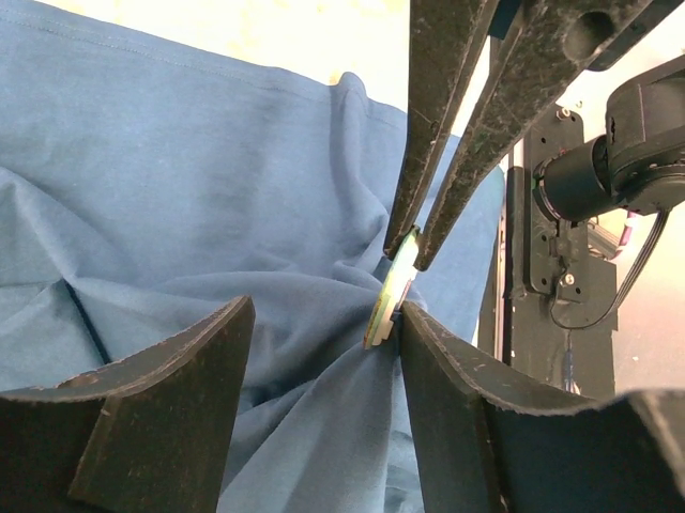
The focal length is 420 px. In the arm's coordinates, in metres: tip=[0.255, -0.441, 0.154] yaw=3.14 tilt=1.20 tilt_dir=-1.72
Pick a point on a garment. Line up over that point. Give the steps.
Garment: pixel (179, 179)
Going straight down, the gripper lands at: (305, 318)
Error right in the picture ~ -0.061 m
Error up in the picture ~ 0.103 m
Picture right, in the arm's axes = (cos(yaw), sin(yaw)) = (cos(3.14), sin(3.14)) = (-1.000, 0.002)
Picture up, in the arm's axes = (-sin(yaw), cos(yaw)) = (-0.002, -1.000)
Move = error right * picture right + error up * picture up = -0.061 * (-1.000, 0.002) + 0.103 * (-0.002, -1.000) = (0.061, -0.103) m
New position = tip + move = (0.255, -0.441) + (0.061, -0.103) = (0.316, -0.544) m
Distance to move = sqrt(0.061**2 + (-0.103)**2) = 0.120 m
Lined up already (within 0.02 m)? 0.120 >= 0.02, so no
